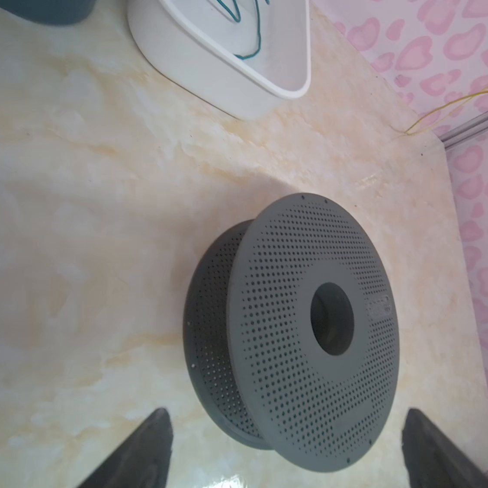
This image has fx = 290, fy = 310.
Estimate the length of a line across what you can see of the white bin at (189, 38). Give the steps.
True size ≈ 15.2 cm
Edge pixels: (148, 60), (310, 60)
Size in pixels = 310 - 148 = 162 px
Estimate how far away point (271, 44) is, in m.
0.340
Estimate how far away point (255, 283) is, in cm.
19.0
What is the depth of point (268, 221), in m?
0.208
